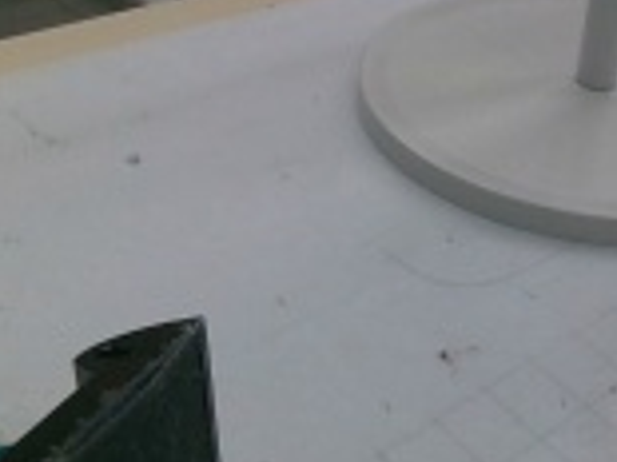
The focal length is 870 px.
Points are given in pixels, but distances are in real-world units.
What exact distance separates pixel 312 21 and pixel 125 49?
3.55 inches

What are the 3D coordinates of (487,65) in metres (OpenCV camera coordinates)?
(0.080, -0.074, 0.387)

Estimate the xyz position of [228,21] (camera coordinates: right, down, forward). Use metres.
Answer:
(-0.036, -0.101, 0.451)

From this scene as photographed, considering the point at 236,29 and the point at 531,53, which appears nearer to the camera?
the point at 531,53

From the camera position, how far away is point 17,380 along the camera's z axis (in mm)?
263

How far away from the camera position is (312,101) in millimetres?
388

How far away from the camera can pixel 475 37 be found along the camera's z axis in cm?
41.0

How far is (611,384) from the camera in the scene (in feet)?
0.812

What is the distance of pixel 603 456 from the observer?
0.227 meters

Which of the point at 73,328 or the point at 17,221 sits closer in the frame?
the point at 73,328

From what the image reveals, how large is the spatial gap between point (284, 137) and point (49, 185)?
0.293 ft

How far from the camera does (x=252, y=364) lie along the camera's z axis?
263 mm

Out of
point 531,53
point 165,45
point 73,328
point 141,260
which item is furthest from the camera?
point 165,45

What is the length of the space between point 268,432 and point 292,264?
2.89 inches

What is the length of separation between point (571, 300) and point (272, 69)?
0.627ft

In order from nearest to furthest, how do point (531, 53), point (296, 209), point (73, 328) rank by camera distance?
point (73, 328) < point (296, 209) < point (531, 53)

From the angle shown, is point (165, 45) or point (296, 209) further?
point (165, 45)

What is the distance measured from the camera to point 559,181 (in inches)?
12.39

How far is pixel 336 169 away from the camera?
13.57 inches

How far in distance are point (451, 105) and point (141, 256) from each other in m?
0.140

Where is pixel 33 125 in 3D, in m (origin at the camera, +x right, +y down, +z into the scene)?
(-0.105, -0.040, 0.376)

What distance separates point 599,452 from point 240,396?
103 millimetres

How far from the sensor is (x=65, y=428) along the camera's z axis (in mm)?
76
